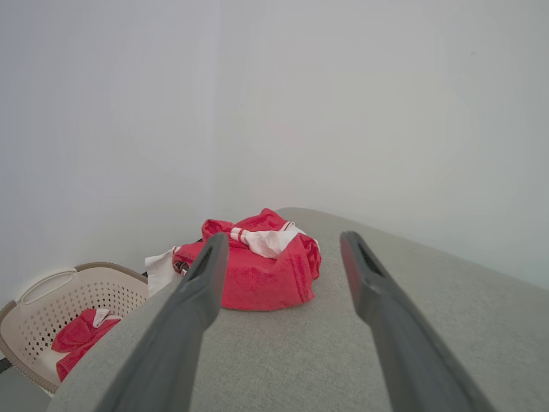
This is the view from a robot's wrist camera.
In camera coordinates, the spot at pixel (78,67) has a depth of 511 mm.
Measured from the camera, the closer of the spot at pixel (368,54) and the spot at pixel (277,151) is the spot at pixel (368,54).
The beige perforated laundry basket at (64,303) sits 609 mm from the camera.
When the spot at pixel (432,73) and the spot at pixel (314,39) are compared by distance to the camera, the closer is the spot at pixel (432,73).
